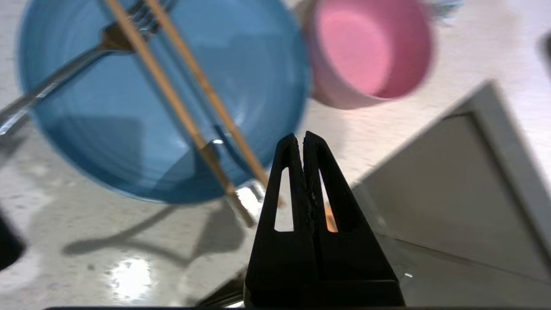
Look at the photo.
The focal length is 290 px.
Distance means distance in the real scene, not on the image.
How far are the spot at (488, 18) and the spot at (221, 247) from each other? A rough figure will do. Tell me briefly. -> The distance is about 17 inches.
In this picture, how far from the camera is the spot at (397, 253)? A rough figure will do. Tell me briefly. -> Around 33 inches.
Camera distance of the spot at (488, 18)? A rough figure will do. Tell me briefly. -> Roughly 15 inches.
Under 4.3 inches from the camera, the spot at (194, 116)? -> nope
How far away does the spot at (22, 183) sit from the point where this was shot? A rough figure will do. Tell me briefly. -> Around 8 inches.
